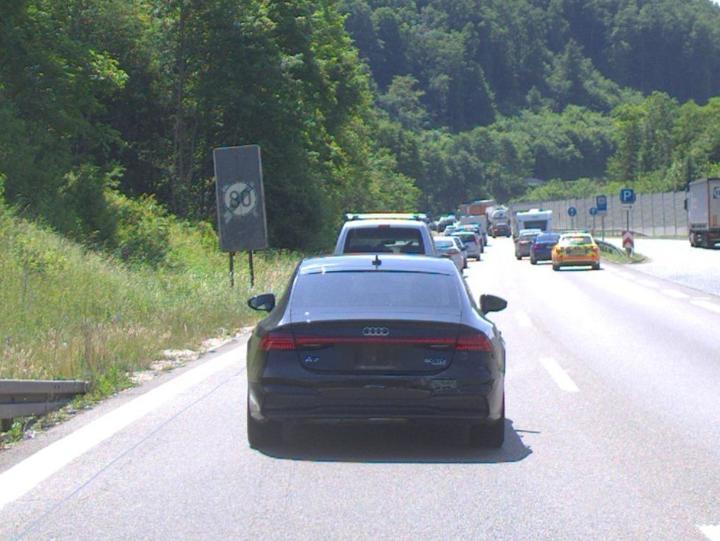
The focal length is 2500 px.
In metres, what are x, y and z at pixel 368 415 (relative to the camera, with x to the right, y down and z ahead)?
(0.06, 0.98, 17.17)

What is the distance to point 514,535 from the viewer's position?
13.1 metres

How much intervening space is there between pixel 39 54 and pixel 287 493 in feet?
161

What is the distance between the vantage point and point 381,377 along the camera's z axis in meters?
17.3

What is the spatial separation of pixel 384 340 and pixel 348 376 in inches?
13.7

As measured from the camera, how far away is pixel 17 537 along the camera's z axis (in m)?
12.8

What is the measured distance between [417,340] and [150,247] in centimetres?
4402

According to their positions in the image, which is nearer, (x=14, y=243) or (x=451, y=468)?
(x=451, y=468)

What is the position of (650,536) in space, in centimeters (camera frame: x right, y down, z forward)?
(153, 138, 1315)

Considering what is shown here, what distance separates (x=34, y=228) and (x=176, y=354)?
1701cm

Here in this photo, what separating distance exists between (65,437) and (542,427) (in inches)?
158

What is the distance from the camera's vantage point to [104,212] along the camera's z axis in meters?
59.5

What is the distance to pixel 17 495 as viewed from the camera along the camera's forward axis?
14901 mm

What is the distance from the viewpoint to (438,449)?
18.1 metres

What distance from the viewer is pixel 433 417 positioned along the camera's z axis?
1713cm

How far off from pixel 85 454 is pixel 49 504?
10.6ft

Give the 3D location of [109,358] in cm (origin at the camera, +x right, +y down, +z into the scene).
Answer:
(-288, 100, 2877)

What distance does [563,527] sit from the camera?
1347cm

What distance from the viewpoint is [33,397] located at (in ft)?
67.8
